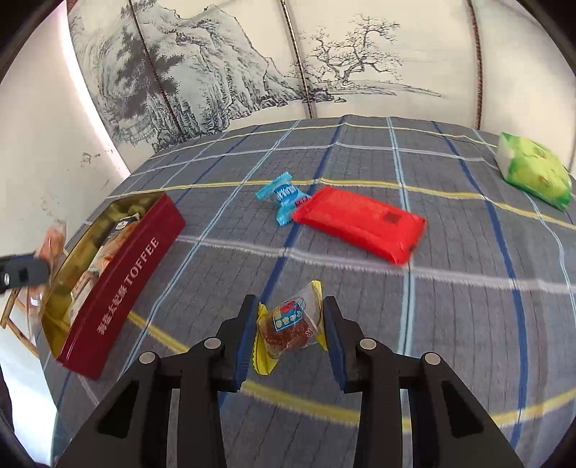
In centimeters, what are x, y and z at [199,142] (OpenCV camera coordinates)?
(-25.4, -28.9, 54.7)

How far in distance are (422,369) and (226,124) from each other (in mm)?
790

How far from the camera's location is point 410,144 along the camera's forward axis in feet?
0.946

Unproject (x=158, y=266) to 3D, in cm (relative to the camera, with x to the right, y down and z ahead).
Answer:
(-14.9, 2.5, 22.0)

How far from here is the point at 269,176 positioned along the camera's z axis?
0.959 ft

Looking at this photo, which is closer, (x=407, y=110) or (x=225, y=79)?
(x=407, y=110)

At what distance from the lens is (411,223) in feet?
0.550

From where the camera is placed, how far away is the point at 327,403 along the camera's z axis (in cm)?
10.3

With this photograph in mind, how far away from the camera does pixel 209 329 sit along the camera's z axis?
0.505ft

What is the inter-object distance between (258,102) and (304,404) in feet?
2.349

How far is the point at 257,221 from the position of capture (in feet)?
0.754

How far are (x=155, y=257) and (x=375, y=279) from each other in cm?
22.5

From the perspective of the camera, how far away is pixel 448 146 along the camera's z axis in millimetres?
268

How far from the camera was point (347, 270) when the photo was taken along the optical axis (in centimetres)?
16.5

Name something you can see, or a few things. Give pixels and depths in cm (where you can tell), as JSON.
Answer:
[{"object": "green packet", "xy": [533, 175]}, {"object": "blue wrapped candy", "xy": [283, 196], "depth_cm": 21.2}, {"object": "small yellow-wrapped snack", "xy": [288, 326], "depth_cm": 10.6}, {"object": "red flat packet", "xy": [356, 223], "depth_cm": 17.8}]

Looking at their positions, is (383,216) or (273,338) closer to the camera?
(273,338)

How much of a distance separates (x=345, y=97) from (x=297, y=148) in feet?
1.040

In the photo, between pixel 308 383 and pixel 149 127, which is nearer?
pixel 308 383
